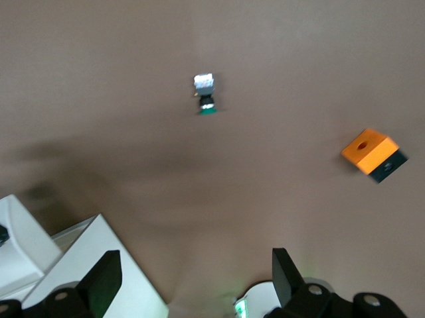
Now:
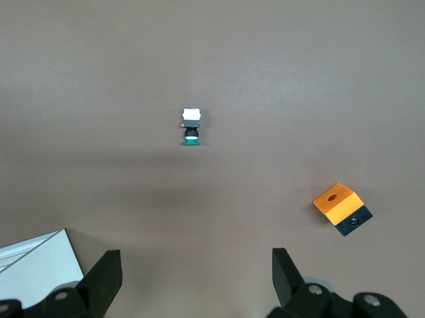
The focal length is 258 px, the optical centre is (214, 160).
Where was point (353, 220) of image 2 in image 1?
[387, 166]
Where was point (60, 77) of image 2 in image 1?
[60, 64]
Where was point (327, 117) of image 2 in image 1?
[351, 59]
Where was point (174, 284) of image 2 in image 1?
[213, 248]
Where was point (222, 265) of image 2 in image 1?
[256, 225]
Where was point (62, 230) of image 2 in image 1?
[99, 214]
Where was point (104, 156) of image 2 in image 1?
[123, 138]
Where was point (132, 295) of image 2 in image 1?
[175, 262]
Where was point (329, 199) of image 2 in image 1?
[359, 148]
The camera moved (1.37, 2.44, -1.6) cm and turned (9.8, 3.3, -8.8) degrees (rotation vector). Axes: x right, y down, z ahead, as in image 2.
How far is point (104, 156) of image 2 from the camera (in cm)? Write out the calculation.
Same point in image 1: (123, 138)
Lens distortion: small
Without the rotation = (123, 138) rotated by (-9.8, -3.3, 8.8) degrees = (108, 167)
Shift in y = 167 - 156 = 11 px
Pixels from centre = 167 - 160 = 7 px
Depth = (focal length * move down - pixels from centre * move ahead) / shift = (258 * 2.44 - 7 * (-1.6)) / 11 = (629.52 - (-11.2)) / 11 = 640.72 / 11 = 58.2 cm
